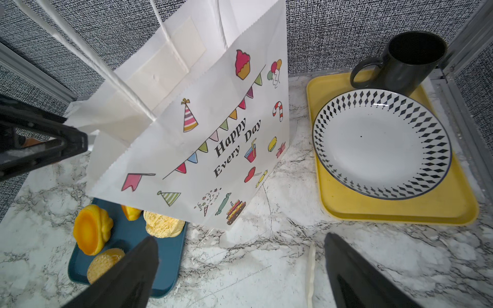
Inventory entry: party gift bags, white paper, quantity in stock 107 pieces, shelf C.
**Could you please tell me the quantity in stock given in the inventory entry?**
The quantity in stock is 107 pieces.

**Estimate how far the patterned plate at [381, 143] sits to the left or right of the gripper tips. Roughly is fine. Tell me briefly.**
Best guess: 27 centimetres right.

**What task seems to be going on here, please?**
A robot seems to be handling a paper gift bag.

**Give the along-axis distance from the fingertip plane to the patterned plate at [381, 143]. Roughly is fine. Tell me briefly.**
About 24 centimetres.

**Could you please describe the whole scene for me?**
A white paper gift bag with party decorations is held up over a white marbled surface, with a dark gripper arm reaching in from the left. To the right, a plate with a black-and-white patterned rim and a black mug sit on a yellow tray, while a dark blue tray with yellow and tan items is at the lower left. Grey textured panels surround the work area.

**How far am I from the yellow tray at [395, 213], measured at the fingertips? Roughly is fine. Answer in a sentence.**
I'd put it at 33 centimetres.

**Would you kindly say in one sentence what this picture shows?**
The picture shows a decorated white gift bag above a marbled tabletop, beside a yellow tray with a plate and a mug and a blue tray with what look like toy food items.

